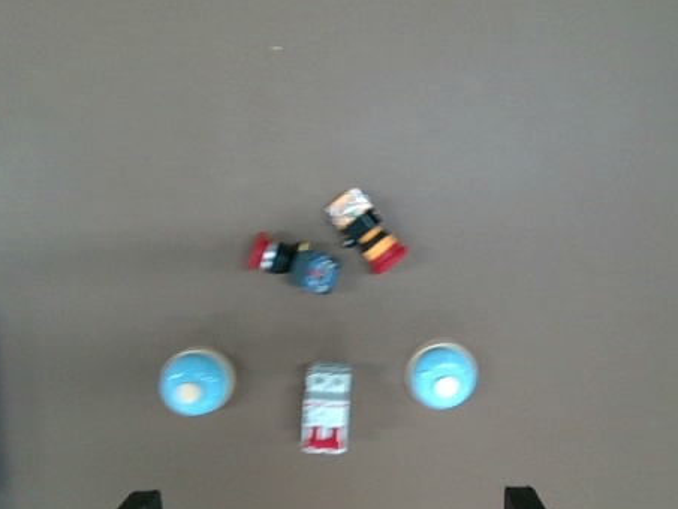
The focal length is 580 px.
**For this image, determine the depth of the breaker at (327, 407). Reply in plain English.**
It's roughly 50.0 centimeters from the lens.

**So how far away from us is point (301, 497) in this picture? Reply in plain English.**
Roughly 57.6 centimeters.

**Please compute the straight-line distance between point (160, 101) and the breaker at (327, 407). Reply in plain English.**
I'd say 31.2 centimeters.

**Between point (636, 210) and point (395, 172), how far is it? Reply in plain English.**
Estimated: 23.0 centimeters.

